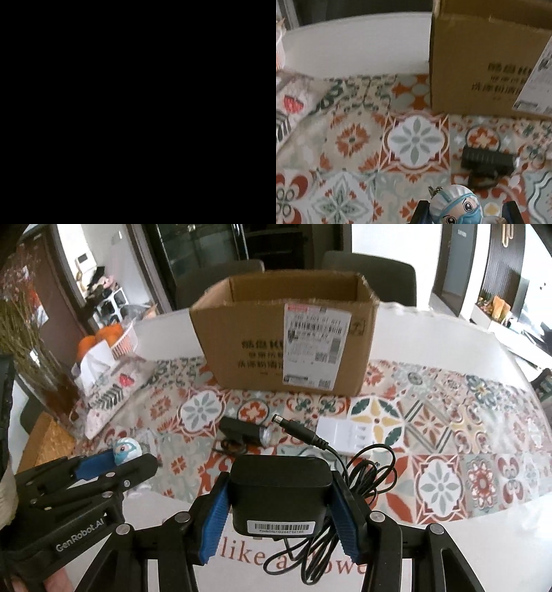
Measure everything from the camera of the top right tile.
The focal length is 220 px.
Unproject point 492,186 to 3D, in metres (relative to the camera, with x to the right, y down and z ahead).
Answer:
(0.094, 0.090, 0.244)

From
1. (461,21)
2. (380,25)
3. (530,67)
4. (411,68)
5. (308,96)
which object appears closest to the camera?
(461,21)

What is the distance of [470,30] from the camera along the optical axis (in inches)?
8.81

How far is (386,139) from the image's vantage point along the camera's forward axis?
0.307 m

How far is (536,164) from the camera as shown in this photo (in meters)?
0.259

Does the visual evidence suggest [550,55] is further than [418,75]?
No

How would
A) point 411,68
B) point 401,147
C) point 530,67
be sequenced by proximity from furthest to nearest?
point 411,68 → point 401,147 → point 530,67

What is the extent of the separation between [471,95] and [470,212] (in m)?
0.219

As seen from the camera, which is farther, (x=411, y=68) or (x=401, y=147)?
(x=411, y=68)

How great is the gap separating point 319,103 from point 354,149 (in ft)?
0.442

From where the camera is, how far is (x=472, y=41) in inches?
9.22

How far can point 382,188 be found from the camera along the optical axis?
0.851ft

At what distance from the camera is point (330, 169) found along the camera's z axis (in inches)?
11.14

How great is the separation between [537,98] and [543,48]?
0.086m

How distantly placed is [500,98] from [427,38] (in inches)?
10.58

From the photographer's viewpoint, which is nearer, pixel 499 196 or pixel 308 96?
pixel 499 196

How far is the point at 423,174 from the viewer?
26.8 centimetres

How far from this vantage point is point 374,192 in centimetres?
25.8

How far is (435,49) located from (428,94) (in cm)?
12.2

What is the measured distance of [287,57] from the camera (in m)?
0.514

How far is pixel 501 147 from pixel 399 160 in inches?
5.49

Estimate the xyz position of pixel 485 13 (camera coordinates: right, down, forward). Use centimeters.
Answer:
(11.0, -17.2, 33.7)

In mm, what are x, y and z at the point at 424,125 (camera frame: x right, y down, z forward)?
(16, 20, 320)
